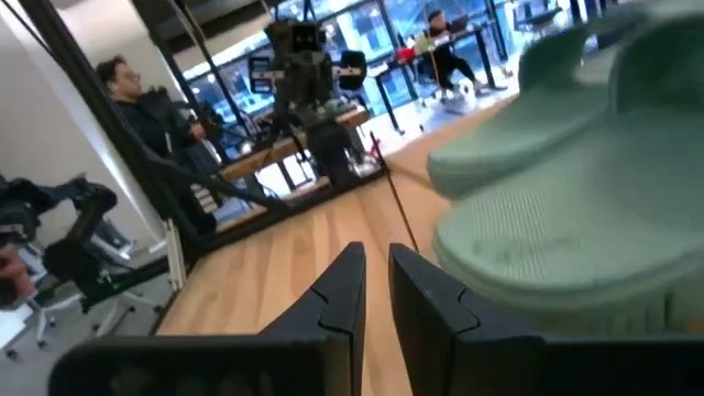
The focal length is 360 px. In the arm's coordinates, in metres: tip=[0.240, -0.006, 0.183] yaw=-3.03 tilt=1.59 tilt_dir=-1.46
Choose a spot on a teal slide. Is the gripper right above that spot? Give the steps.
Teal slide: pixel (549, 220)
Spot straight below the gripper: (404, 303)
Gap right in the image ≈ 0.057 m
Gap up in the image ≈ 0.021 m
Image right, in the arm's axes = (cos(yaw), sin(yaw)) = (cos(-3.03), sin(-3.03)) = (-0.994, -0.111)
Image up, in the arm's axes = (-sin(yaw), cos(yaw)) = (0.111, -0.994)
Move = gap right × image right + gap up × image up = 0.057 × (-0.994, -0.111) + 0.021 × (0.111, -0.994) = (-0.054, -0.027) m
Target = tip + move = (0.240, -0.006) + (-0.054, -0.027) = (0.186, -0.033) m
Length of the move = √((-0.054)² + (-0.027)²) = 0.060 m
Lined up (within 0.02 m)? 0.060 ≥ 0.02, so no
